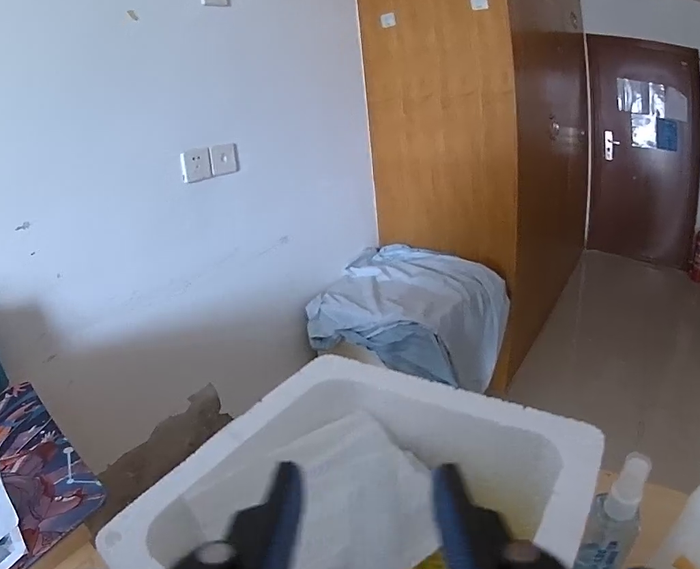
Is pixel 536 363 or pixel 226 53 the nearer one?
pixel 226 53

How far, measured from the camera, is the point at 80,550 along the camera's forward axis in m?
0.306

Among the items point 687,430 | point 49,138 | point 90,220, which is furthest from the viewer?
point 687,430

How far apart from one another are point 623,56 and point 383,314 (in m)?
3.331

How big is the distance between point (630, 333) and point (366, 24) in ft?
6.673

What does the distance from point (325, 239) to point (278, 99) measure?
521 mm

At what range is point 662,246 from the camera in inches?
115.68

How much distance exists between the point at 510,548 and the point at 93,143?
103.6 centimetres

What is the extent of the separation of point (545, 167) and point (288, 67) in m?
1.157

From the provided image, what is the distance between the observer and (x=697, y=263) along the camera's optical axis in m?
2.601

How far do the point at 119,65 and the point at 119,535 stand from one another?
3.395 ft

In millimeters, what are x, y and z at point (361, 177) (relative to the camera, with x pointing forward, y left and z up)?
(1608, -44, 424)

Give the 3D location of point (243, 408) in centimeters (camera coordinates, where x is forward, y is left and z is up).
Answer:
(127.0, 34.6, -38.7)

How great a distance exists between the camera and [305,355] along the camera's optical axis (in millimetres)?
1483

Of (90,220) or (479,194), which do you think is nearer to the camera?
(90,220)

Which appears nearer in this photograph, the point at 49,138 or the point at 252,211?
the point at 49,138

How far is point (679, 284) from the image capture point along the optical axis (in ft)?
8.534

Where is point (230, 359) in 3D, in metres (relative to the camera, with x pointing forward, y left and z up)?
(1.216, 0.361, -0.219)

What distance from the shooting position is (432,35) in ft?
4.277

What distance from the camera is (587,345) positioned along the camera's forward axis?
1.896 m

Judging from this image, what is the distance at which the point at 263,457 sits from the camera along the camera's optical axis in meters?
0.198

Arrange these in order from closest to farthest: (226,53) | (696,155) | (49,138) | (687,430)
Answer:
1. (49,138)
2. (226,53)
3. (687,430)
4. (696,155)

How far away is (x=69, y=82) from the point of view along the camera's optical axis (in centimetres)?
71.1
